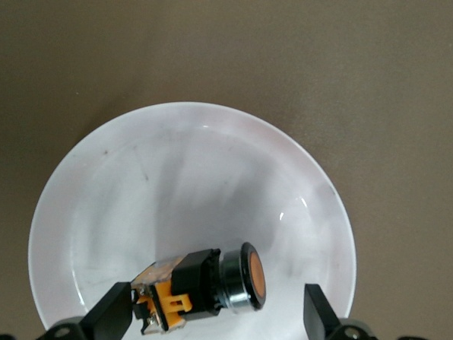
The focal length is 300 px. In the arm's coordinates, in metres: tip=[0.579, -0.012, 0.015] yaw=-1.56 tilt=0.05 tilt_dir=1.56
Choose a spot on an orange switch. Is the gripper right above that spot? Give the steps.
Orange switch: pixel (204, 284)
Spot straight below the gripper: (221, 290)
Gap right in the picture: about -0.007 m
Gap up in the picture: about 0.010 m
Picture right, in the arm's axes = (cos(yaw), sin(yaw)) = (cos(-1.56), sin(-1.56)) = (0.011, -1.000)
Picture up, in the arm's axes = (-sin(yaw), cos(yaw)) = (1.000, 0.011)
Move = gap right * picture right + gap up * picture up = -0.007 * (0.011, -1.000) + 0.010 * (1.000, 0.011) = (0.010, 0.007) m
Goal = tip + move = (0.579, -0.012) + (0.010, 0.007) = (0.589, -0.005) m
Distance to move = sqrt(0.010^2 + 0.007^2) = 0.012 m
Lined up (within 0.02 m)? 0.012 < 0.02, so yes
